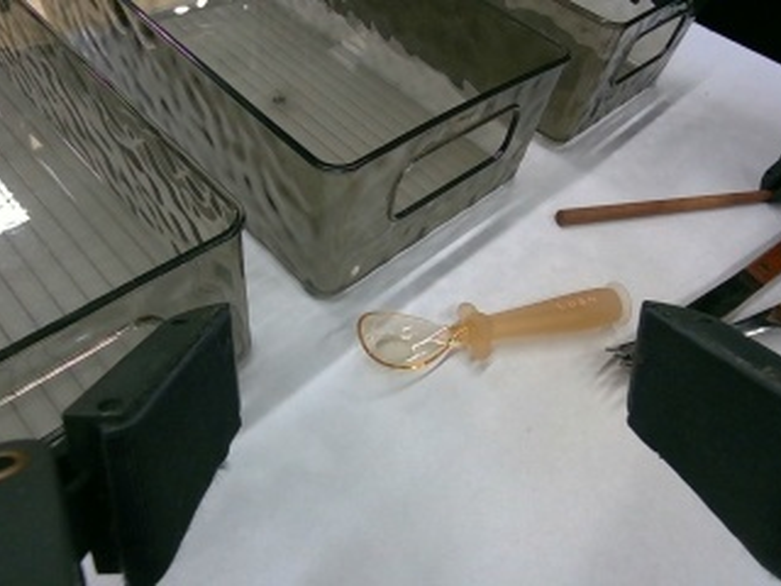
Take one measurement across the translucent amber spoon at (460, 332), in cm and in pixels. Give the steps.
Physical size ≈ 12.5 cm
Edge pixels: (361, 344), (628, 312)
Size in the image = √((628 − 361)² + (344 − 312)²) = 269 px
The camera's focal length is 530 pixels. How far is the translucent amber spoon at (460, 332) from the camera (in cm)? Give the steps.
Depth = focal length × physical size ÷ size in the image = 530 × 12.5 ÷ 269 = 24.6 cm
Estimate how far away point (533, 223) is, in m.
0.289
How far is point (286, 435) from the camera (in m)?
0.199
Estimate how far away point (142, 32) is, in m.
0.224
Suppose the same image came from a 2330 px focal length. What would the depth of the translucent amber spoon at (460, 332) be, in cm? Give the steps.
Depth = focal length × physical size ÷ size in the image = 2330 × 12.5 ÷ 269 = 108.3 cm
